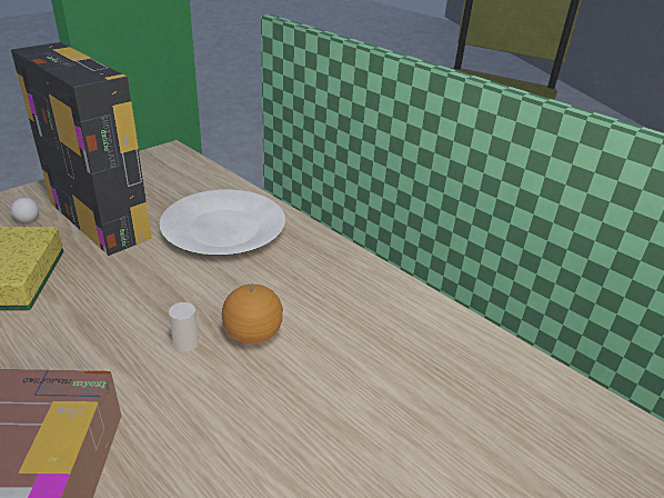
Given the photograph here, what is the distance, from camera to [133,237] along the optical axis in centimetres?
69.7

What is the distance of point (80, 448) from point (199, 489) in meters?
0.097

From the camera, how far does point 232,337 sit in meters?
0.562

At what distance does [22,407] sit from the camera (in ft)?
1.393

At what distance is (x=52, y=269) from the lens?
65.1cm

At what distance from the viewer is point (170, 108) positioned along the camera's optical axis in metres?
1.946

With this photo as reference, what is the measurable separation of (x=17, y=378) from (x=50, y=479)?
0.348 feet

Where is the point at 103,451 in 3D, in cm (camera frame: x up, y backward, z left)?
(-16.2, -44.9, 18.2)

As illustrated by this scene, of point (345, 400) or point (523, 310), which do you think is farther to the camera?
point (523, 310)

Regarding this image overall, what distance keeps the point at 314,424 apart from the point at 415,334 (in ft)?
0.525

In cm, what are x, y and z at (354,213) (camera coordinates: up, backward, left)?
(6.3, -101.9, -4.1)

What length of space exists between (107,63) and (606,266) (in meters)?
1.560

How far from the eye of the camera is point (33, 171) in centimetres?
234.7

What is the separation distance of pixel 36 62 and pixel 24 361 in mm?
326

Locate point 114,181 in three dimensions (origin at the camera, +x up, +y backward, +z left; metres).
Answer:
(0.077, -0.645, 0.249)

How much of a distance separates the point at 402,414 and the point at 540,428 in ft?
0.406

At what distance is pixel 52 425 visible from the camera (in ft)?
1.356

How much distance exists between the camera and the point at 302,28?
0.937 m

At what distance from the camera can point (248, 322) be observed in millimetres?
539
